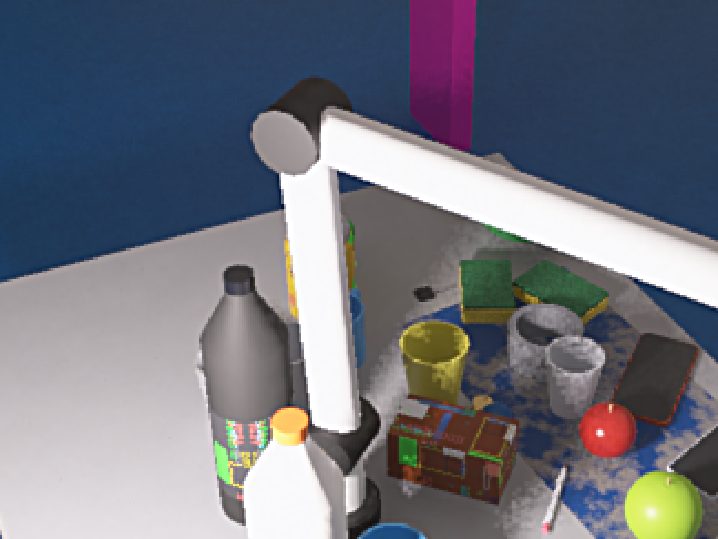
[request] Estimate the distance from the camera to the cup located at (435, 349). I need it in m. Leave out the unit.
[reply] 1.50
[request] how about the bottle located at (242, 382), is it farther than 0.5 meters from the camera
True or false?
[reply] true
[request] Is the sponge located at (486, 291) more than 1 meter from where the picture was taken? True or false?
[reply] true
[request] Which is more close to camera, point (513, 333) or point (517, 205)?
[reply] point (517, 205)
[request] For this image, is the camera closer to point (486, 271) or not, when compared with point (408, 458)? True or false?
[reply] false
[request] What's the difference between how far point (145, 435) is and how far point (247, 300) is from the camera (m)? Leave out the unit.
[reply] 0.27
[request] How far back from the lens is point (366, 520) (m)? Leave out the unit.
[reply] 1.33
